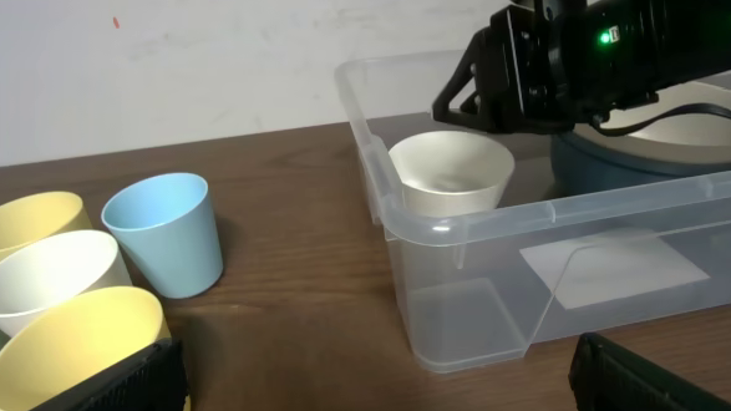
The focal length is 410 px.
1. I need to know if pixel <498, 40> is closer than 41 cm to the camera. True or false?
True.
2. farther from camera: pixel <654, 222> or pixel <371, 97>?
Pixel <371, 97>.
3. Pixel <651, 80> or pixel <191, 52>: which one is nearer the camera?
Pixel <651, 80>.
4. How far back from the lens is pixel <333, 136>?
Approximately 57.3 cm.
